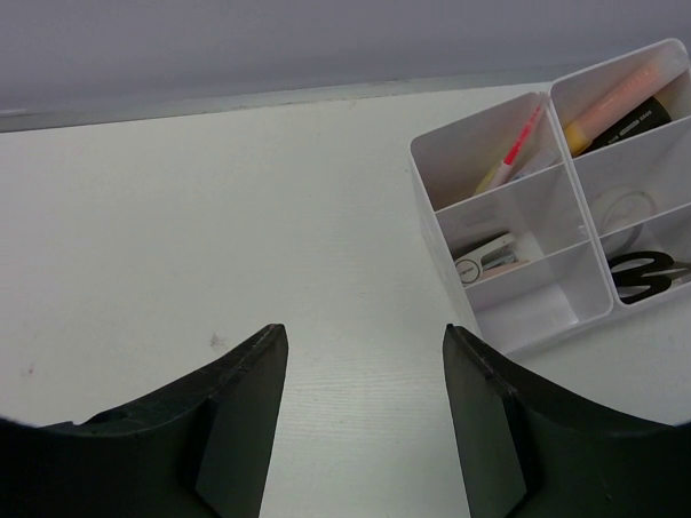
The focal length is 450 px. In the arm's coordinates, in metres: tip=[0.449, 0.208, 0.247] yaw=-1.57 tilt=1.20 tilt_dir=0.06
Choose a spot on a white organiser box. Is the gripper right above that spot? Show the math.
White organiser box: pixel (563, 292)
Going straight down, the gripper lands at: (407, 393)
Error right in the picture ≈ 0.133 m
Error up in the picture ≈ 0.079 m
Picture right, in the arm's axes = (cos(yaw), sin(yaw)) = (cos(-1.57), sin(-1.57)) = (0.001, -1.000)
Picture up, in the arm's axes = (-sin(yaw), cos(yaw)) = (1.000, 0.001)
Move = error right × picture right + error up × picture up = 0.133 × (0.001, -1.000) + 0.079 × (1.000, 0.001) = (0.079, -0.133) m
New position = tip + move = (0.449, 0.208) + (0.079, -0.133) = (0.528, 0.075) m
Length of the move = √(0.079² + (-0.133)²) = 0.155 m
Lined up (within 0.02 m)? 0.155 ≥ 0.02, so no
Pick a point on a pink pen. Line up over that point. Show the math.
Pink pen: pixel (505, 170)
Going straight down, the gripper lands at: (407, 393)
Error right in the picture ≈ 0.081 m
Error up in the picture ≈ 0.148 m
Picture right, in the arm's axes = (cos(yaw), sin(yaw)) = (cos(-1.57), sin(-1.57)) = (0.001, -1.000)
Picture up, in the arm's axes = (-sin(yaw), cos(yaw)) = (1.000, 0.001)
Move = error right × picture right + error up × picture up = 0.081 × (0.001, -1.000) + 0.148 × (1.000, 0.001) = (0.148, -0.081) m
New position = tip + move = (0.449, 0.208) + (0.148, -0.081) = (0.597, 0.127) m
Length of the move = √(0.148² + (-0.081)²) = 0.169 m
Lined up to begin with (within 0.02 m)? 0.169 ≥ 0.02, so no
